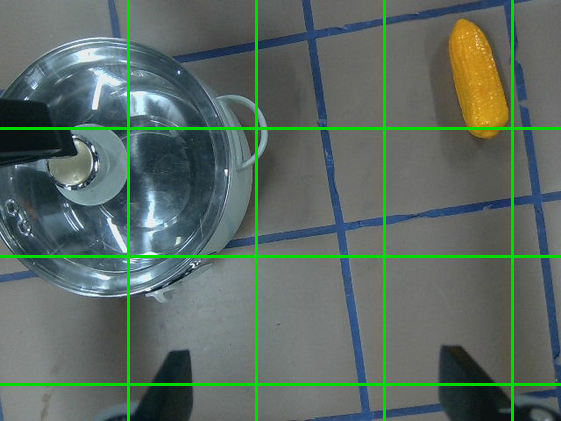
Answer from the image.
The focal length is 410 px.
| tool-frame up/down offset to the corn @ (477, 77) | 0.18 m up. |
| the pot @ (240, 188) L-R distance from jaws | 0.06 m to the left. |
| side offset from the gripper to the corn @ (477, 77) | 0.20 m to the right. |
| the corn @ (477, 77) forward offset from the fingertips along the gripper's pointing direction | 0.30 m. |
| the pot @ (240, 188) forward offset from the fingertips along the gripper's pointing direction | 0.27 m. |
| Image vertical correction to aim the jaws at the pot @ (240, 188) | Up. |
